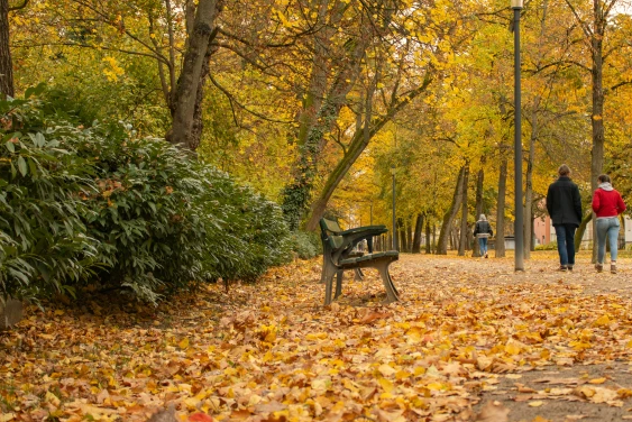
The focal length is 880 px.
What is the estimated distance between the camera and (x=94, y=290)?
9.46 meters

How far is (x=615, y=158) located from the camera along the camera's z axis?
44116mm

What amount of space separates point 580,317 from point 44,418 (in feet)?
16.2

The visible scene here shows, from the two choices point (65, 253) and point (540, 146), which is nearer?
point (65, 253)

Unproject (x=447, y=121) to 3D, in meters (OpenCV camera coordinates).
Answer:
(5.15, -3.50, 34.39)

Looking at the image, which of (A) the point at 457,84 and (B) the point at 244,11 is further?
(A) the point at 457,84

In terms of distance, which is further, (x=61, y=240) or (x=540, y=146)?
(x=540, y=146)

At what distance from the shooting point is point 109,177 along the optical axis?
868cm

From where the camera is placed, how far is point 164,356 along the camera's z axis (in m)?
7.42

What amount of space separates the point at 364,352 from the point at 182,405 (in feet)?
6.00

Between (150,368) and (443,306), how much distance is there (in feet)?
12.5

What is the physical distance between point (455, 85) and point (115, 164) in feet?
38.5

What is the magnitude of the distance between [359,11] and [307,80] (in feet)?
11.6

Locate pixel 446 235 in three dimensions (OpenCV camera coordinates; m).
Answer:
(6.65, 1.23, 44.79)

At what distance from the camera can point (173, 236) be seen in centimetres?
933

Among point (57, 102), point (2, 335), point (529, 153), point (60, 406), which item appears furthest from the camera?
point (529, 153)

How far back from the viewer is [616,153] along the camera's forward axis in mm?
43559

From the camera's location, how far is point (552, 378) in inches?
198

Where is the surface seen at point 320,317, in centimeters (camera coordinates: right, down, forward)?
(5, 115, 956)

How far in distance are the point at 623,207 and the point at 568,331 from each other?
32.2 feet

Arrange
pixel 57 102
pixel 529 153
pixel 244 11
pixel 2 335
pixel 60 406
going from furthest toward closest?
1. pixel 529 153
2. pixel 244 11
3. pixel 57 102
4. pixel 2 335
5. pixel 60 406

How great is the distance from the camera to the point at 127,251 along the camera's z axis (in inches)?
348

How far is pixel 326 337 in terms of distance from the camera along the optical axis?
7.66 m
